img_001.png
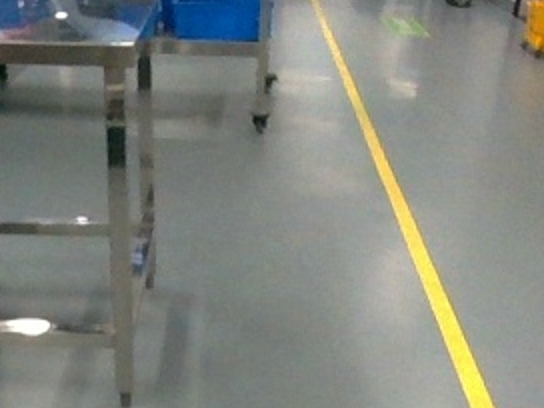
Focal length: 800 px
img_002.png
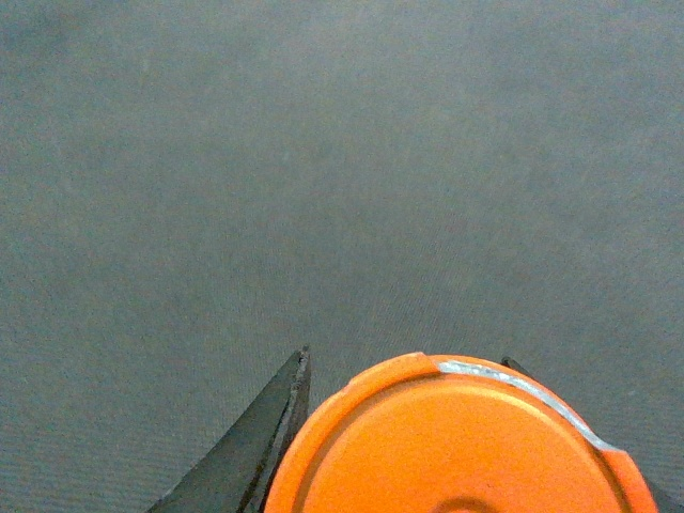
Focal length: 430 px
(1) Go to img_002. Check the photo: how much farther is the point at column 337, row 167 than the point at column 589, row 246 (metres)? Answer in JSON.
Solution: {"answer_m": 0.05}
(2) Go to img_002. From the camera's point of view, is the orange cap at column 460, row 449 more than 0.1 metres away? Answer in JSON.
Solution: {"answer": false}
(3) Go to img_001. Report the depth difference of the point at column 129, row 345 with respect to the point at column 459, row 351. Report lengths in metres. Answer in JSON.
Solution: {"answer_m": -0.37}
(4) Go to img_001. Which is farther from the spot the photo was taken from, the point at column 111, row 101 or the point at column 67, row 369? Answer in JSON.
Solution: {"answer": "point at column 67, row 369"}
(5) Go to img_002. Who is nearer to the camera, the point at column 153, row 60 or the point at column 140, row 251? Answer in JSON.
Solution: {"answer": "point at column 140, row 251"}
